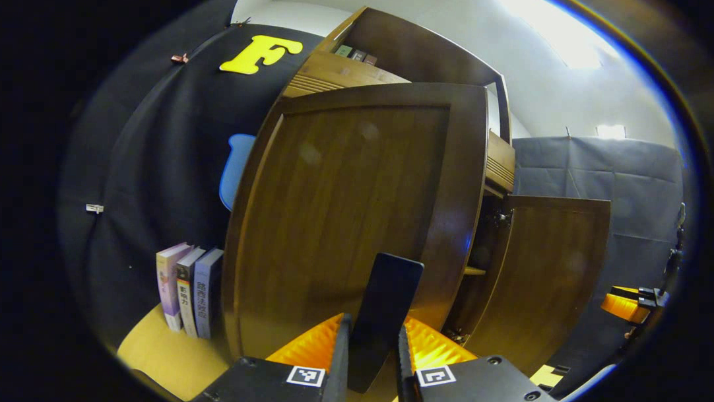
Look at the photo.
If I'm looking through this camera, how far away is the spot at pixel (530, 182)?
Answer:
96cm or so.
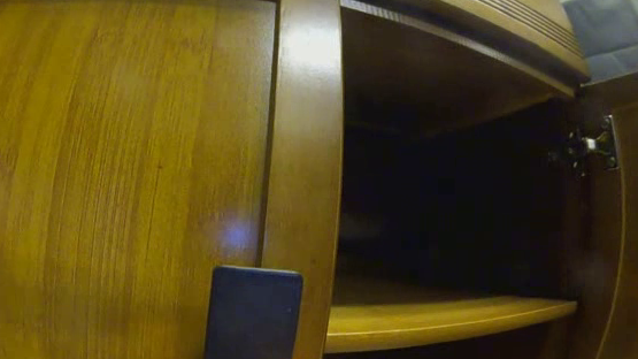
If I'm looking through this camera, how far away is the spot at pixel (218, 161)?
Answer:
17cm or so.
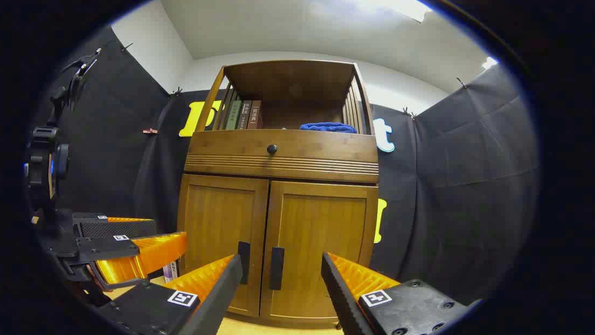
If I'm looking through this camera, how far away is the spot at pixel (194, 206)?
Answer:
40cm or so.
